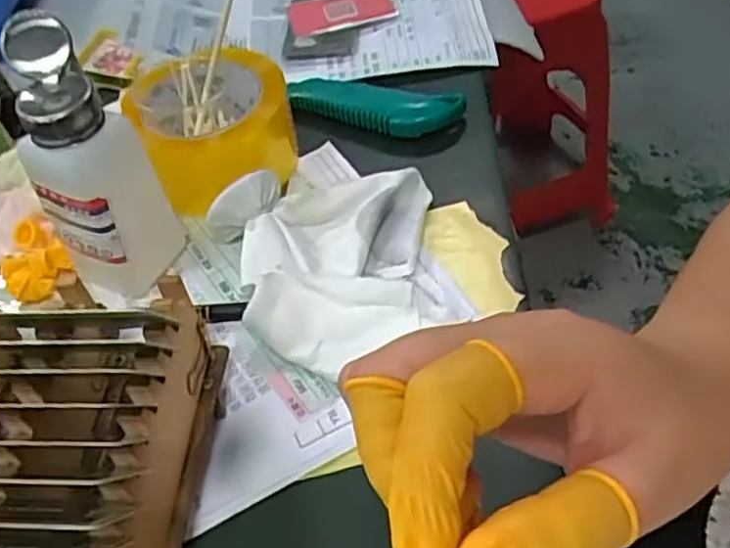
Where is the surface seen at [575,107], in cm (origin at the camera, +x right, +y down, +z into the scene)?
(44.8, -35.6, 156.5)

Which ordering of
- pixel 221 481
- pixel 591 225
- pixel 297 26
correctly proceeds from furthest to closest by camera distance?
pixel 591 225
pixel 297 26
pixel 221 481

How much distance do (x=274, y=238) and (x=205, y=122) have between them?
11.3 centimetres

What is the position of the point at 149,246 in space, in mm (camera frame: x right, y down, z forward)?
(-130, -17, 432)

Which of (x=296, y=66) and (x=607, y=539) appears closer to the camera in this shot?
(x=607, y=539)

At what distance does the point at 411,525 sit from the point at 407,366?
0.135ft

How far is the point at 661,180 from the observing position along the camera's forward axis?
1.43m

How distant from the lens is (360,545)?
0.32m

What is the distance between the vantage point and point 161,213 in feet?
1.42

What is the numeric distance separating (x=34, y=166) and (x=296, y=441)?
0.646 ft

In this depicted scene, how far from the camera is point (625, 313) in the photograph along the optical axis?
1.27 meters

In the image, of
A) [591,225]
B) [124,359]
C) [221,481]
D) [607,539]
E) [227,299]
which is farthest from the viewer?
[591,225]

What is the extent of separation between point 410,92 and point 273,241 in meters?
0.16

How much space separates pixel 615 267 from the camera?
1346mm

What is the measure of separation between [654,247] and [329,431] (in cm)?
113.6

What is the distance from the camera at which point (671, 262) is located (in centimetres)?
132.5

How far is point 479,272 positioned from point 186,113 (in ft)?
0.70

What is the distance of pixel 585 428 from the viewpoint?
0.653ft

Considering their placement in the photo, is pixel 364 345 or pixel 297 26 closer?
pixel 364 345

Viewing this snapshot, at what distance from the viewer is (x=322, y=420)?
362mm

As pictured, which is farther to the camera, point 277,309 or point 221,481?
point 277,309

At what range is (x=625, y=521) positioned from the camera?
0.591 feet

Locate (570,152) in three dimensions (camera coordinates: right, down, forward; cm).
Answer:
(44.1, -26.3, 158.4)
